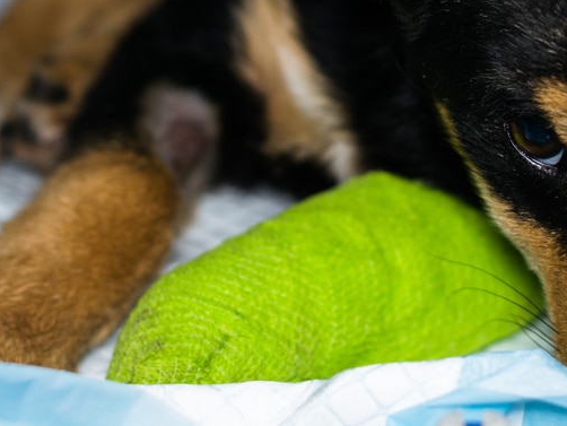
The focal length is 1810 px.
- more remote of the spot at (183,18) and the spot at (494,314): The spot at (183,18)
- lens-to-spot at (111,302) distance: 37.8 cm
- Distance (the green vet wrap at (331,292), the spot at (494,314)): 4.1 cm
